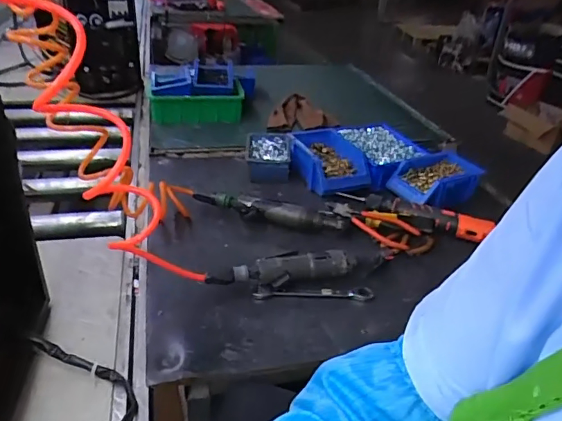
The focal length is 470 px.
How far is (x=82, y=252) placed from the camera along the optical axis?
76.1 centimetres

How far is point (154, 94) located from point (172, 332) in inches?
29.62

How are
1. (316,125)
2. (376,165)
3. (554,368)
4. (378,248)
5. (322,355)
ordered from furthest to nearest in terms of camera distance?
1. (316,125)
2. (376,165)
3. (378,248)
4. (322,355)
5. (554,368)

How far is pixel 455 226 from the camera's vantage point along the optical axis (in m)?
0.82

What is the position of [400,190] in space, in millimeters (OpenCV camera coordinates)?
(231, -38, 914)

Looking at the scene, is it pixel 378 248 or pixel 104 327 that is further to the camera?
pixel 378 248

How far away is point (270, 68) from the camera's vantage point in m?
1.62

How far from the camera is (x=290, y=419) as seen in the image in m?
0.30

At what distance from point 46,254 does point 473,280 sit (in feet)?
2.21

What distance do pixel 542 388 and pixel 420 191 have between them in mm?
707

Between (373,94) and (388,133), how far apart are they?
1.636 ft

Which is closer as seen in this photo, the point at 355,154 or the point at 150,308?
the point at 150,308

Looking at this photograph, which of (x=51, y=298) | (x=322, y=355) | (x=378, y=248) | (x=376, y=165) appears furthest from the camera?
(x=376, y=165)

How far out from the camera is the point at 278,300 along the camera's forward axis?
0.67m

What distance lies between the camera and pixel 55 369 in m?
0.55

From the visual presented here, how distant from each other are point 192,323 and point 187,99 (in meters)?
0.72

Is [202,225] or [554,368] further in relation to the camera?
[202,225]

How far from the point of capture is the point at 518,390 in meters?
0.23

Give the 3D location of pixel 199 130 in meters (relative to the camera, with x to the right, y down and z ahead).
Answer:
(-0.209, -0.205, 1.195)

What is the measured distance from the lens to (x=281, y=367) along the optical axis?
1.891 ft

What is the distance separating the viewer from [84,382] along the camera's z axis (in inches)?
21.52

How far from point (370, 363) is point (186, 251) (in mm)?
494

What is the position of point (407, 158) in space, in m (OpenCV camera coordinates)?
(0.261, -0.108, 0.972)
